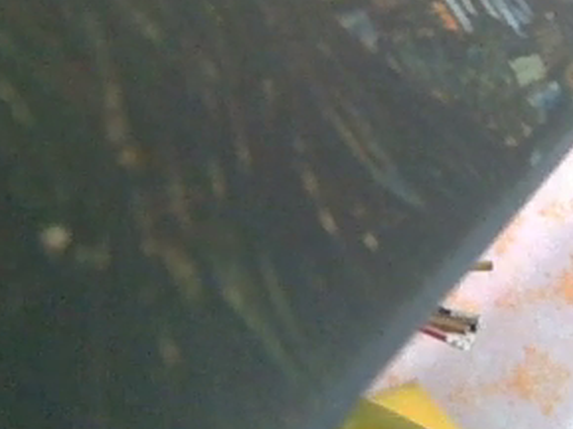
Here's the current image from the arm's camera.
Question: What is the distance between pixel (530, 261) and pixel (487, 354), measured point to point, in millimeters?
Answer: approximately 93 mm

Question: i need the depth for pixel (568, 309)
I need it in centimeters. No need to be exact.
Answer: approximately 70 cm

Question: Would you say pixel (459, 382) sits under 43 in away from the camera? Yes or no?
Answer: yes

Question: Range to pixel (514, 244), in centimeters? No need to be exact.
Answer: approximately 72 cm

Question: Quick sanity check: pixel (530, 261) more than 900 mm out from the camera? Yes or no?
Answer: no

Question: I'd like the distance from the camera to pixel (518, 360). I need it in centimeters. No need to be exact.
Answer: approximately 70 cm

